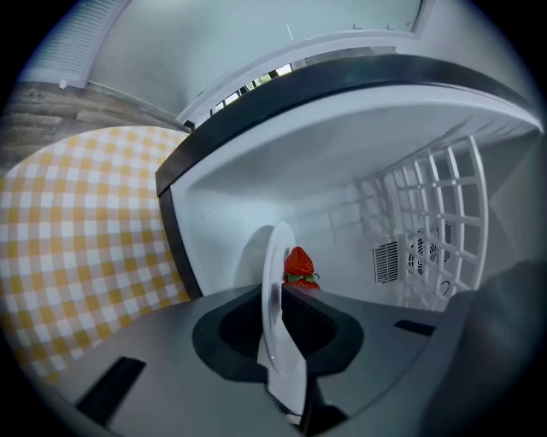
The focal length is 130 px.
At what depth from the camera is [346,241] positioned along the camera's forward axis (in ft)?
0.728

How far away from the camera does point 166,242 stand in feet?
0.334

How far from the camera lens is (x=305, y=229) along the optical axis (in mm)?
243

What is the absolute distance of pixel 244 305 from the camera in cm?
7.1

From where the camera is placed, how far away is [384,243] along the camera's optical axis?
200mm

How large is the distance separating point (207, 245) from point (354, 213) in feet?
0.764

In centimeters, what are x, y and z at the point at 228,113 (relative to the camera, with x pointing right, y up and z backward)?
(-2.0, 4.7, -4.5)

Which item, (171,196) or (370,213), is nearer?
(171,196)

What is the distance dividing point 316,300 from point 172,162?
122mm

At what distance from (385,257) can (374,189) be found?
133mm

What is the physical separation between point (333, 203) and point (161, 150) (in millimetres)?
268

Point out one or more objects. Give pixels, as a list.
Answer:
- strawberry plate (275,290)

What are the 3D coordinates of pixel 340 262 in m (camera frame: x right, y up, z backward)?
(0.127, -0.084, -0.228)

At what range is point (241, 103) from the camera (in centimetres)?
4.3

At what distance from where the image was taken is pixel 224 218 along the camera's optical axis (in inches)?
3.43

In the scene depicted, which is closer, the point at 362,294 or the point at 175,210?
the point at 175,210

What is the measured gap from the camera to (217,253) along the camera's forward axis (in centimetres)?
8.1

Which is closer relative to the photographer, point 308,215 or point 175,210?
point 175,210
